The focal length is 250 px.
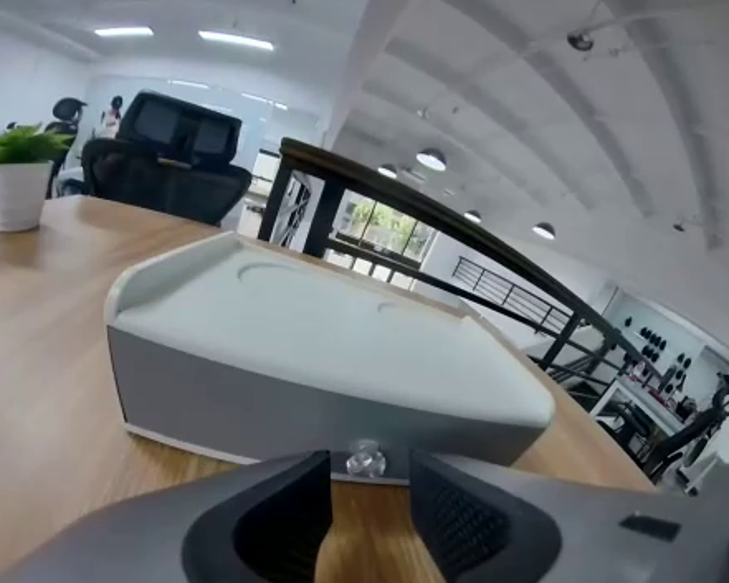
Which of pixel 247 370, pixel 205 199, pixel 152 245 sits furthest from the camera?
pixel 205 199

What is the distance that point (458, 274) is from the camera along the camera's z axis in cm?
656.8

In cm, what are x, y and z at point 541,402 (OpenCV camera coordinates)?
(11.8, 7.0, 13.4)

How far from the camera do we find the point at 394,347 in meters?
0.145

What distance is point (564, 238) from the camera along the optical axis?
5208mm

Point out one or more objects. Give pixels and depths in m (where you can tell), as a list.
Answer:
- small clear knob (364, 459)
- box (290, 347): 0.105 m

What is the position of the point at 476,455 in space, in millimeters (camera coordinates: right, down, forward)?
(70, 99, 124)

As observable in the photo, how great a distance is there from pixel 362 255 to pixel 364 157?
253.97 inches

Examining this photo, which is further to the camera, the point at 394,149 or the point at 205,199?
the point at 394,149

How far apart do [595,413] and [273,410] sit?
251.3 centimetres

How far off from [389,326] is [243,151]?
5.611m

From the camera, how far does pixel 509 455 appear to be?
131 millimetres

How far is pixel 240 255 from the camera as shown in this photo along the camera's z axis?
0.604 feet

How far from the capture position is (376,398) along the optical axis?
101mm

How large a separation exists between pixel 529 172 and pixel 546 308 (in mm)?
3291

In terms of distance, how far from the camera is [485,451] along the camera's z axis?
0.408ft

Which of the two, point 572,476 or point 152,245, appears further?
point 152,245

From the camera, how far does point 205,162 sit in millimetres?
650
